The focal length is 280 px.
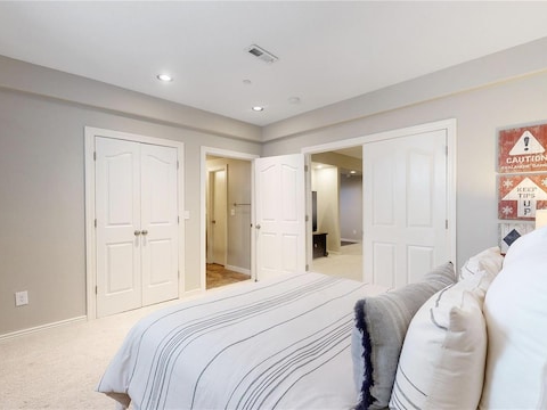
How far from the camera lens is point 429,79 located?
2723 millimetres

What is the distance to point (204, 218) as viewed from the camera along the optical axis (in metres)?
4.09

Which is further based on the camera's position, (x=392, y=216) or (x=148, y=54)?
(x=392, y=216)

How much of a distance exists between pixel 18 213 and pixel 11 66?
1329 mm

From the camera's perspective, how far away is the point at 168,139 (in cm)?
372

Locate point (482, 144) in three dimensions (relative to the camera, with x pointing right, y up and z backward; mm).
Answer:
(1940, 565, -2504)

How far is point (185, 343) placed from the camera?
1.28 metres

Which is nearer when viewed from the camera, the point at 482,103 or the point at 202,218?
the point at 482,103

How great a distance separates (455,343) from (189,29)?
2.46 metres

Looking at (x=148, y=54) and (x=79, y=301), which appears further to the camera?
(x=79, y=301)

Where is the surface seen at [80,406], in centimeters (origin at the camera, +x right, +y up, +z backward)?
(-120, -126, -182)

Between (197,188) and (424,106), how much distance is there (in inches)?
118

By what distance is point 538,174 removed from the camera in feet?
7.28

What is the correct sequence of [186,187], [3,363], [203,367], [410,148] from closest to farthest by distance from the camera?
[203,367]
[3,363]
[410,148]
[186,187]

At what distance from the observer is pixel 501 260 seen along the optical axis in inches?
63.5

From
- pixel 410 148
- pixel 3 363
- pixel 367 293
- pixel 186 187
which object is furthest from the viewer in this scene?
pixel 186 187

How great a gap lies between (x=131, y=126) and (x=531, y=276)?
3.78 m

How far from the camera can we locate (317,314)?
1563 millimetres

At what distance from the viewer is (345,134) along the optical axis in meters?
3.59

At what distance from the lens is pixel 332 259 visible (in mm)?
6578

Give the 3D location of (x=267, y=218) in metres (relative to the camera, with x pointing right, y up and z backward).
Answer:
(-0.09, -0.21, -4.48)

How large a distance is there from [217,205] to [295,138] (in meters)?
2.48

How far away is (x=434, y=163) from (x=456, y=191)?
14.0 inches
